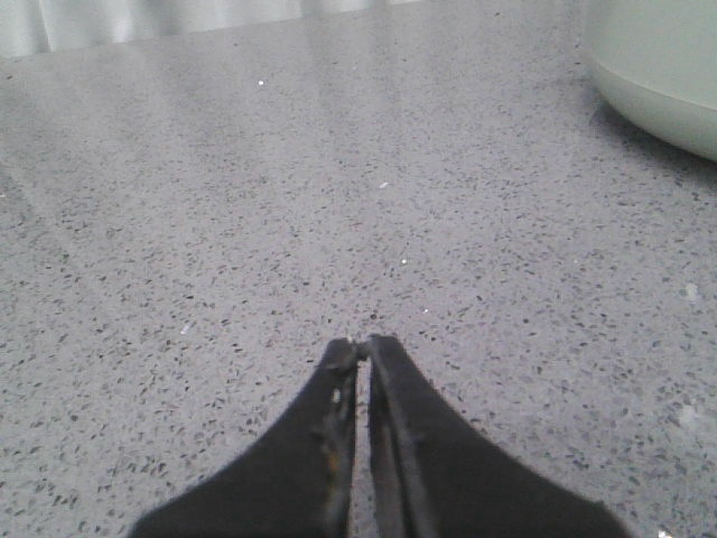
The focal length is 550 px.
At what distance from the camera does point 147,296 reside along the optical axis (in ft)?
0.736

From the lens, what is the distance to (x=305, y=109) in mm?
380

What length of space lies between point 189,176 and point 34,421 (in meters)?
0.166

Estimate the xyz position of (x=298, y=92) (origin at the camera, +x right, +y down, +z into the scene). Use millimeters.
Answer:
(-45, -114, 410)

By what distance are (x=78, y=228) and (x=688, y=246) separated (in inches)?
10.72

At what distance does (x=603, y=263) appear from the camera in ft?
0.674

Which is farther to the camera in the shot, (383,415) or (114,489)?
(114,489)

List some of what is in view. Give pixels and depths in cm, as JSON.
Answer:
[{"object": "pot", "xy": [661, 67], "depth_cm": 22.6}]

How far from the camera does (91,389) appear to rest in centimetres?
18.6

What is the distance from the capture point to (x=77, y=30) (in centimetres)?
61.3

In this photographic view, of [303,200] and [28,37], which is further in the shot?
[28,37]

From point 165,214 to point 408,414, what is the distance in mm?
231

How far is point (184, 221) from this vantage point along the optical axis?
0.271 metres

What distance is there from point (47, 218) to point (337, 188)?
0.153 metres

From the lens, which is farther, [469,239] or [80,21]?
[80,21]

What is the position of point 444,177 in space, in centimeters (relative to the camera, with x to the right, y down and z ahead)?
(4.2, -3.4, 27.5)

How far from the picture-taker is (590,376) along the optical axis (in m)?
0.165

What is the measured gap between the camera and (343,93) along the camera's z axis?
1.299 ft
